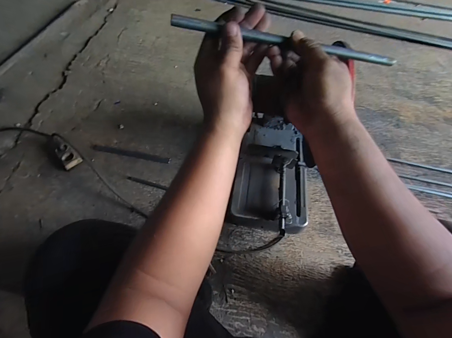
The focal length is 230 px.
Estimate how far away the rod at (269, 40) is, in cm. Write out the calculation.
Opposite edges: (170, 20), (394, 64)
Physical size ≈ 28.1 cm
Apparent size = √((394 - 170)² + (64 - 20)²) = 228 px
Distance = focal length × physical size / apparent size = 230 × 28.1 / 228 = 28.3 cm
